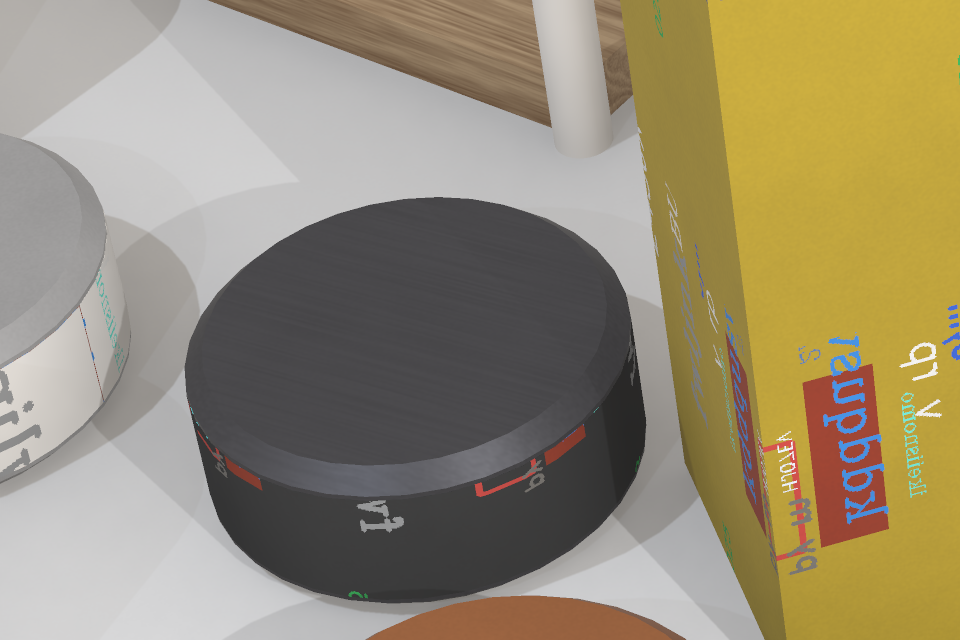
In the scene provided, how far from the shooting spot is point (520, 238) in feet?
2.688

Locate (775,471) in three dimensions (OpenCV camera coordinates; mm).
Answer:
(50, 26, 727)

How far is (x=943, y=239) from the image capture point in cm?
70.4

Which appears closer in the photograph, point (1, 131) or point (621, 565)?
point (621, 565)

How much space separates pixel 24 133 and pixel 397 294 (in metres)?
0.145

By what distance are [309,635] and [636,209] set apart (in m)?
0.132

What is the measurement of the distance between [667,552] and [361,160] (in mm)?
142

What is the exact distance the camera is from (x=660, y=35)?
71.4 centimetres

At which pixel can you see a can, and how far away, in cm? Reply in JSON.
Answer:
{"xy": [417, 400], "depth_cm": 78.7}

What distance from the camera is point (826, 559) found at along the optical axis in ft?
2.436

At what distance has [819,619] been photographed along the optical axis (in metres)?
0.751

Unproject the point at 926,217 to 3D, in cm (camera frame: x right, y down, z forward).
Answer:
(7.3, -1.7, 70.1)

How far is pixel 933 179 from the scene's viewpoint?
696mm

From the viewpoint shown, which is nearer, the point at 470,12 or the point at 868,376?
the point at 868,376

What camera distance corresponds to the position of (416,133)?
2.975ft

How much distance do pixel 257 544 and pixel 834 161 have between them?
0.537ft

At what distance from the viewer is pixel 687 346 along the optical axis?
0.774 m

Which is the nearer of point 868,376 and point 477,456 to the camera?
point 868,376
